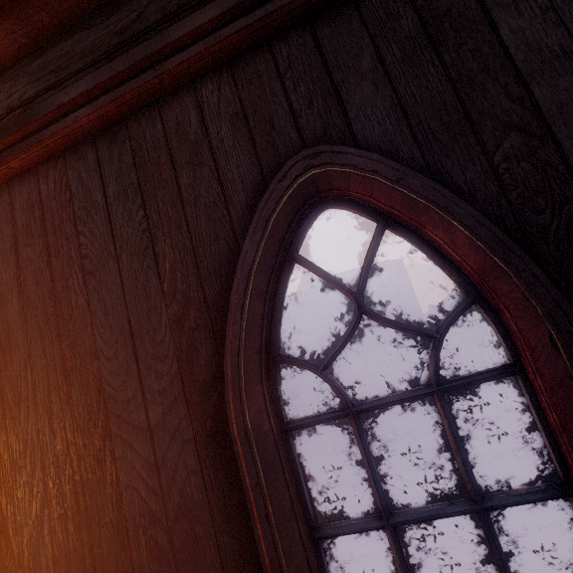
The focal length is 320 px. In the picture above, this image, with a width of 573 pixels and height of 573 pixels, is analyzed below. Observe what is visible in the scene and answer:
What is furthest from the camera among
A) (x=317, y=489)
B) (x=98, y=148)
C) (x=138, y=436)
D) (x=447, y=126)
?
(x=317, y=489)

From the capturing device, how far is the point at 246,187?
1.40m

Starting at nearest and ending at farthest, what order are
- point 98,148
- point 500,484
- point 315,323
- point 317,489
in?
1. point 98,148
2. point 500,484
3. point 317,489
4. point 315,323

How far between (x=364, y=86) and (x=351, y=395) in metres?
15.8

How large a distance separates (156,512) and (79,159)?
68.1 inches

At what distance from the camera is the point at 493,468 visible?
21.0 ft

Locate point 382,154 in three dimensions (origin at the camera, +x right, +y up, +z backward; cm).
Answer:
(38, 52, -125)

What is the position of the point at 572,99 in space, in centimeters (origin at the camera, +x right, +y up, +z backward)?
(99, 64, -110)

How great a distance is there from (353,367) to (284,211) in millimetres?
20681

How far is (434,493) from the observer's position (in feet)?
20.0

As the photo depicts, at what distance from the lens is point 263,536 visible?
109cm

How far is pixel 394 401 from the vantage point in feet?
3.66

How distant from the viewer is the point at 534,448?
21.5ft

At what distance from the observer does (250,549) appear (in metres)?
1.17

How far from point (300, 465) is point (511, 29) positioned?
1850mm

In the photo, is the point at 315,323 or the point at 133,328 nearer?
the point at 133,328

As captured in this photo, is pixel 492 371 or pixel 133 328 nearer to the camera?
pixel 492 371

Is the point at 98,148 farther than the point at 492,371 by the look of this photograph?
Yes

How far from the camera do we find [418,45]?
1.28m

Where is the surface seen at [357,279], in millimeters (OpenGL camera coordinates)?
(8747, 889, -39090)

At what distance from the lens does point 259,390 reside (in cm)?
119

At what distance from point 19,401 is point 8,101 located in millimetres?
1609

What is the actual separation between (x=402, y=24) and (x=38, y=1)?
174 centimetres
